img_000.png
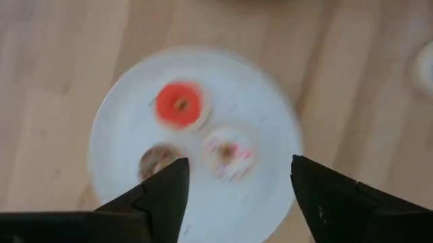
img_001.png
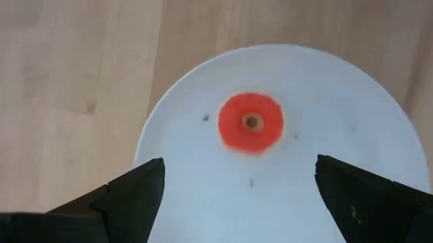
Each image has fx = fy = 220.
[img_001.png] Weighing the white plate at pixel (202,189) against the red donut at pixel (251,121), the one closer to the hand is the red donut.
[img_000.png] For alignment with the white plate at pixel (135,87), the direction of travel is left.
